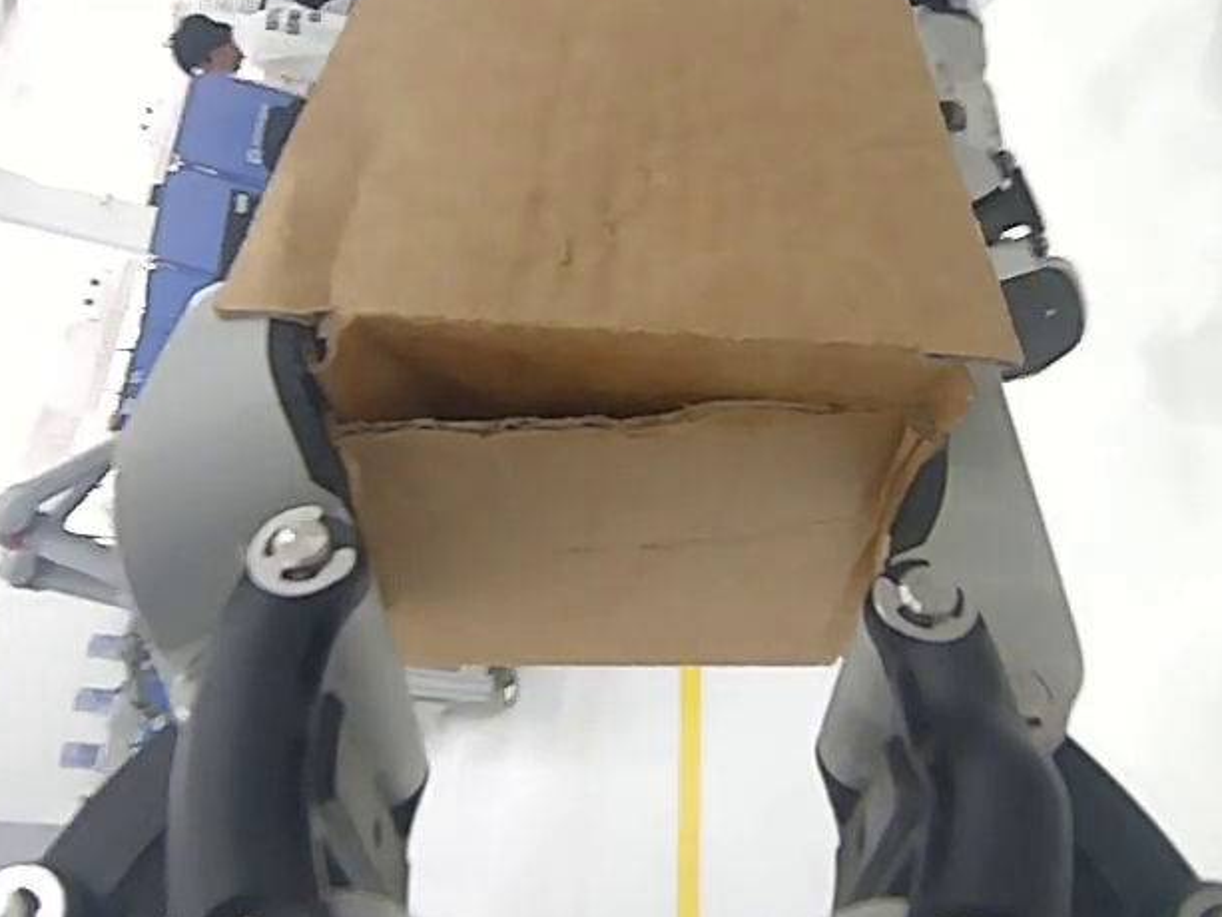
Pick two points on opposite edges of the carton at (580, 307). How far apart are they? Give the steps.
Physical span ≈ 8.3 cm
Endpoints: (216, 307), (1005, 307)
Span in the image = 1005 - 216 = 789 px
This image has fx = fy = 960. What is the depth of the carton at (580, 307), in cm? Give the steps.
Distance from the camera = focal length · physical span / span in the image = 960 · 8.3 / 789 = 10.1 cm
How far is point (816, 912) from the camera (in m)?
1.61
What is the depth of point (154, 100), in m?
6.81
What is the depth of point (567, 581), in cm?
12.2
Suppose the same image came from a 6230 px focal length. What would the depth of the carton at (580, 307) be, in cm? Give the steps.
Distance from the camera = focal length · physical span / span in the image = 6230 · 8.3 / 789 = 65.5 cm
